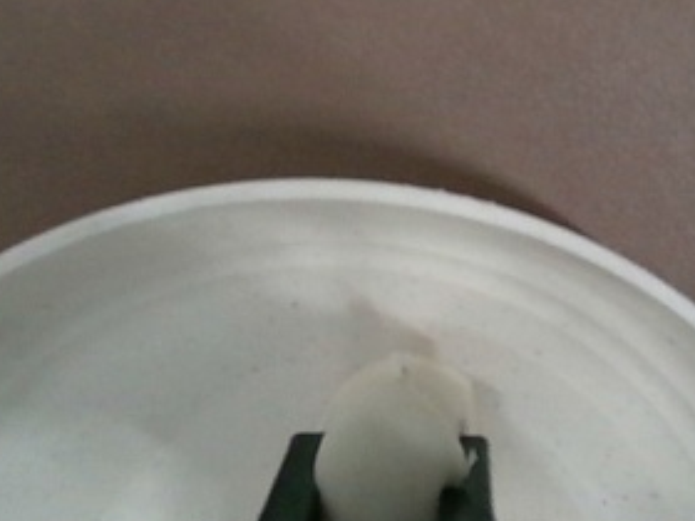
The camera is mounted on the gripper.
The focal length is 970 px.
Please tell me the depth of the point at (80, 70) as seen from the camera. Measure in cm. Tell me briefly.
From the lens, the point at (80, 70) is about 16.3 centimetres away.
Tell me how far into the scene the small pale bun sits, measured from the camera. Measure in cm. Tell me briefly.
The small pale bun appears at a camera distance of 14.0 centimetres.
